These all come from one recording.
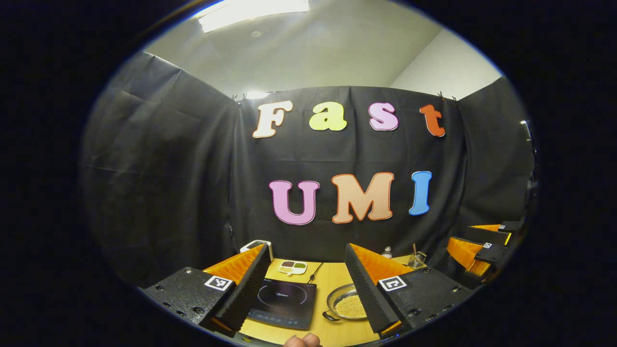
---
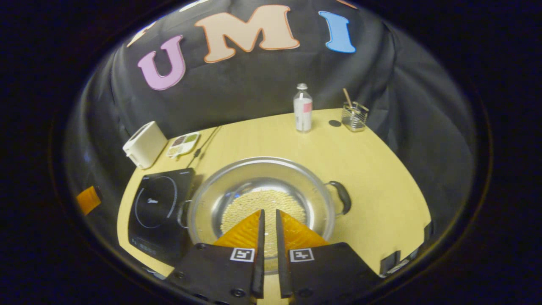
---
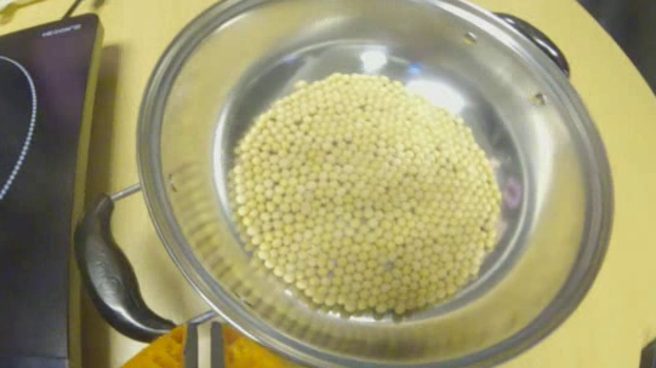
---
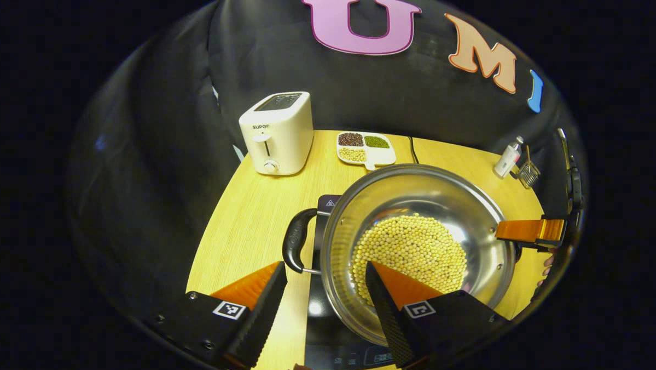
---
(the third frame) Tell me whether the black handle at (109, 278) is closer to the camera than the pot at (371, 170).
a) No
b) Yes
b)
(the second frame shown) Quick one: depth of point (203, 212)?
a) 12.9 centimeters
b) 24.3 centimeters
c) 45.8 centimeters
b)
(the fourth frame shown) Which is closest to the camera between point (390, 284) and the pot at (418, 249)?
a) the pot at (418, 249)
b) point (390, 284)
b)
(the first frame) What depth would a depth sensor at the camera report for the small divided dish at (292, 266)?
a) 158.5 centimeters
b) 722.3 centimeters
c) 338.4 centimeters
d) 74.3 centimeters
d)
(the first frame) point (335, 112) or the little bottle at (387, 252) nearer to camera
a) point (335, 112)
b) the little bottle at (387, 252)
b)
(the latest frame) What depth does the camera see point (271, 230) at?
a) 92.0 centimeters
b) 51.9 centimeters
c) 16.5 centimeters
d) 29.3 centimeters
d)
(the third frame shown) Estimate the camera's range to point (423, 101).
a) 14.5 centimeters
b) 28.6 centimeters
b)
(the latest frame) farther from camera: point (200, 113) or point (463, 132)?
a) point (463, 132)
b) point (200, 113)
a)
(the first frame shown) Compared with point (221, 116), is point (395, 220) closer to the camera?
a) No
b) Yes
b)
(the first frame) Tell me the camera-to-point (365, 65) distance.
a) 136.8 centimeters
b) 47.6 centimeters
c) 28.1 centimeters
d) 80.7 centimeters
a)
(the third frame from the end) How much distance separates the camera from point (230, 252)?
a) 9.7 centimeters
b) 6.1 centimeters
b)
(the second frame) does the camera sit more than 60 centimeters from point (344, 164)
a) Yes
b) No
b)
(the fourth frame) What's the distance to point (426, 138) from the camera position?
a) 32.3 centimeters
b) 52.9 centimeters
b)
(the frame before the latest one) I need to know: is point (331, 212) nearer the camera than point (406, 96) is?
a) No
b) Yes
b)
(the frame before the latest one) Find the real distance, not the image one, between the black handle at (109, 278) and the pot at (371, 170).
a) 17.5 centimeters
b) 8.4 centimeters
a)
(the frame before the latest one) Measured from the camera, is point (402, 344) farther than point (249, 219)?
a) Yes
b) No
b)
